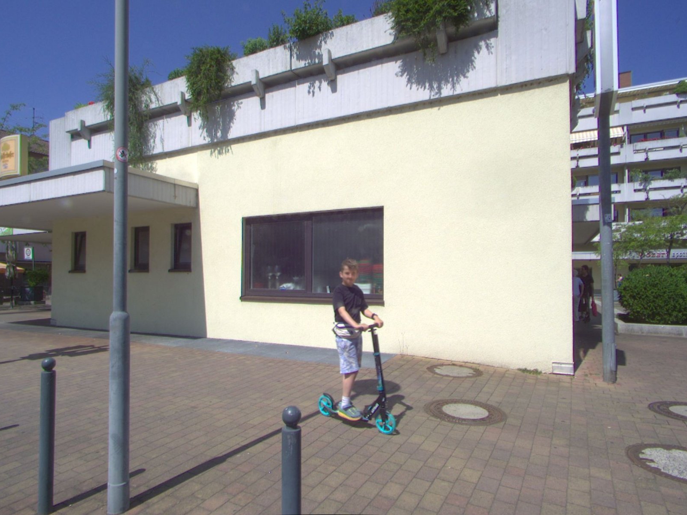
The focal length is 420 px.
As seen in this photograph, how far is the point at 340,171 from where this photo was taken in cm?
723

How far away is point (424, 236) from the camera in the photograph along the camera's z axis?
6645 millimetres

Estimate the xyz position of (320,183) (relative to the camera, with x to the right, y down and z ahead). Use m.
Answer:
(-0.41, -1.26, 7.44)

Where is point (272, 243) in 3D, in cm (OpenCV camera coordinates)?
(-181, -35, 1059)

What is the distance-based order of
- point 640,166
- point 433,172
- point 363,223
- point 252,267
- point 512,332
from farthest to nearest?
1. point 640,166
2. point 252,267
3. point 363,223
4. point 433,172
5. point 512,332

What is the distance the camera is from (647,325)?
420 inches

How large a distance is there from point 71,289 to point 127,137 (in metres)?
9.94

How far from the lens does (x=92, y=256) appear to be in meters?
10.2

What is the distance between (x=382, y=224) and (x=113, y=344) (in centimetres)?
540

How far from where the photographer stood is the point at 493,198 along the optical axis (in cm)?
623

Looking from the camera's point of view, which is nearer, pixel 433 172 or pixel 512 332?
pixel 512 332

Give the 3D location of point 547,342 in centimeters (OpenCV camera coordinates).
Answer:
(277, 111, 584)

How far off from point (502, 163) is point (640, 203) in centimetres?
3221

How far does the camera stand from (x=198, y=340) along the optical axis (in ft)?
26.5

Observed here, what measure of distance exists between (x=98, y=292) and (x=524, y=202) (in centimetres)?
957

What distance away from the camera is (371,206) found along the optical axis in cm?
703

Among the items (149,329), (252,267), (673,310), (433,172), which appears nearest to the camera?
(433,172)

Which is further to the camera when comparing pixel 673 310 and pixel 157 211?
pixel 673 310

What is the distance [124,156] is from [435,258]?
4.91 metres

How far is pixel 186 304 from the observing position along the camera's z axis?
346 inches

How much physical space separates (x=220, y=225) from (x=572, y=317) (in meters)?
6.32

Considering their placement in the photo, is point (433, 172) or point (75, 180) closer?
point (433, 172)

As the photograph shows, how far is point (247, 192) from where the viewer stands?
322 inches
